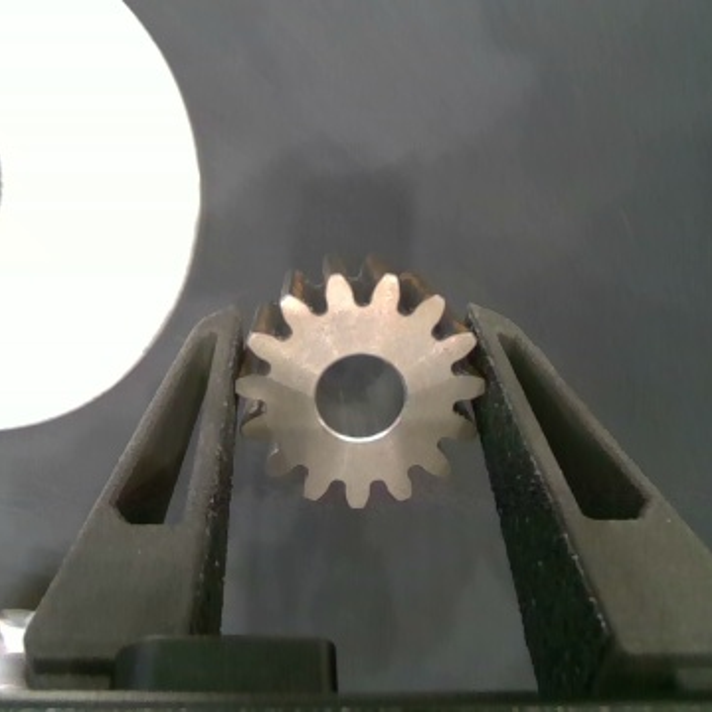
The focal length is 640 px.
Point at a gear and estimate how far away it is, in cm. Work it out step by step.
Position in the image: (368, 333)
Endpoints: (304, 466), (427, 293)
Size in the image = √((427 - 304)² + (466 - 293)²) = 212 px
Actual size ≈ 3.5 cm
Distance = focal length · actual size / size in the image = 640 · 3.5 / 212 = 10.6 cm
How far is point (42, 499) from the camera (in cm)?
19.7
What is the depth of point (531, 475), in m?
0.085
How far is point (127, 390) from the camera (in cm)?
18.8
